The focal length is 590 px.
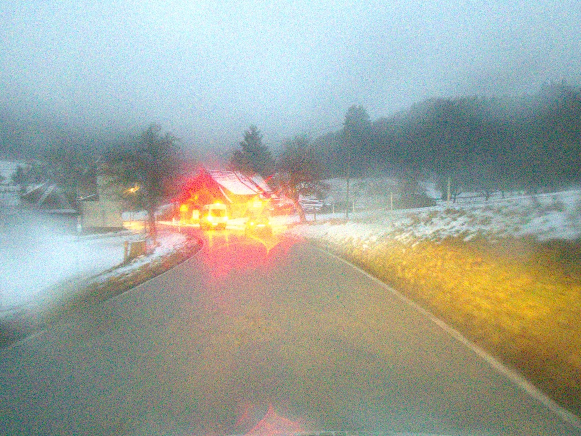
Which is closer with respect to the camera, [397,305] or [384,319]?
[384,319]

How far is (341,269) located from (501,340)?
9.51 m

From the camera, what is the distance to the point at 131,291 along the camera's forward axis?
12341 mm

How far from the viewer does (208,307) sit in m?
10.0

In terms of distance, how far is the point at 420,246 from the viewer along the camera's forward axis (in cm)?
1405

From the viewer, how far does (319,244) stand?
29160 mm

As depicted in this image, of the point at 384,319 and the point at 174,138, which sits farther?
the point at 174,138

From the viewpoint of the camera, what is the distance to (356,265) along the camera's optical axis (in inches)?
679

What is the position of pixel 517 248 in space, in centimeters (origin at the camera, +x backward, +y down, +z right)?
(-896, 46, 353)

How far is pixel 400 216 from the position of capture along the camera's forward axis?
22.4 meters

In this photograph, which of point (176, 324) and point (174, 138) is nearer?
point (176, 324)

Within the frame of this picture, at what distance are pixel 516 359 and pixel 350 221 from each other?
2570cm

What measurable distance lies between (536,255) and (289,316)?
12.2ft

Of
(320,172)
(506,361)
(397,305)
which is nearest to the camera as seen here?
(506,361)

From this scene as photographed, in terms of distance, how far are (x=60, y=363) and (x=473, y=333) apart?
491 cm

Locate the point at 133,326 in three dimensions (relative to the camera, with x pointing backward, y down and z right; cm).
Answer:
(-828, 144, -218)

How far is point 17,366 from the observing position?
246 inches

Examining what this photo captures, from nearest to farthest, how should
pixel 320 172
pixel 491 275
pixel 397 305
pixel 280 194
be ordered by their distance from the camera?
pixel 491 275
pixel 397 305
pixel 320 172
pixel 280 194

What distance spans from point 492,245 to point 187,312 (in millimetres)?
5390

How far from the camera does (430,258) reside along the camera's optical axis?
12339 mm

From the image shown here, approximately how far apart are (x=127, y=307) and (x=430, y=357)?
560cm

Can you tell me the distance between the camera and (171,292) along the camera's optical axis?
1188 centimetres

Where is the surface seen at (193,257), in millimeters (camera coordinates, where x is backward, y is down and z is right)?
(-23321, 1470, -3802)
